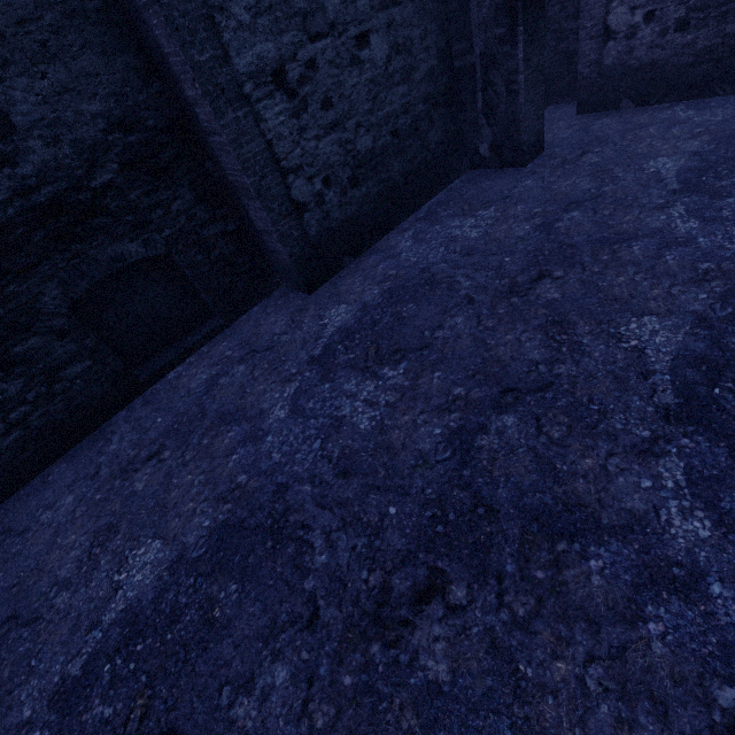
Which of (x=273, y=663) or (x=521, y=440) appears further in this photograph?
(x=521, y=440)

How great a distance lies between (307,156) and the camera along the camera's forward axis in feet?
15.7

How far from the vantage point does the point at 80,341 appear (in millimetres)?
4438

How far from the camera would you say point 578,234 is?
4355mm

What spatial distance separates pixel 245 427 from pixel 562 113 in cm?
853

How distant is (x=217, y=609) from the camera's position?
264 cm

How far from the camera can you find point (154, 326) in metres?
5.30

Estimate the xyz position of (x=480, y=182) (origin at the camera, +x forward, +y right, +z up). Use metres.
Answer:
(6.36, 1.96, 3.21)

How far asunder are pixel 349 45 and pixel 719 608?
6.33m

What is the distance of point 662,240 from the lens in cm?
381

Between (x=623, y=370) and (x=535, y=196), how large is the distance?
11.5ft

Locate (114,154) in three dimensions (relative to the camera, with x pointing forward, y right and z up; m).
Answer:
(4.09, -2.82, 2.37)

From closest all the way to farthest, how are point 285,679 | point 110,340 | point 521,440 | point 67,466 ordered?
point 285,679
point 521,440
point 67,466
point 110,340

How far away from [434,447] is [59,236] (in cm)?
453

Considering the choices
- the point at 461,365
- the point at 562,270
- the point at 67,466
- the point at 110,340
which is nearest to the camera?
the point at 461,365

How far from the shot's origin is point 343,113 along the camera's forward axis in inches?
194

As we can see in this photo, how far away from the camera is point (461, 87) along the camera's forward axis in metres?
6.05

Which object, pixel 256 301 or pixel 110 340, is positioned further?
pixel 256 301

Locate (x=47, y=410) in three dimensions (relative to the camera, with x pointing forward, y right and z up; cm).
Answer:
(443, -386, -52)

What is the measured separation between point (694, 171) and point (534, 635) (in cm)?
551

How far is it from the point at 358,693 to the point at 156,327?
5.05m

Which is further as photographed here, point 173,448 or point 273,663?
point 173,448

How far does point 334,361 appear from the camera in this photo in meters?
4.21
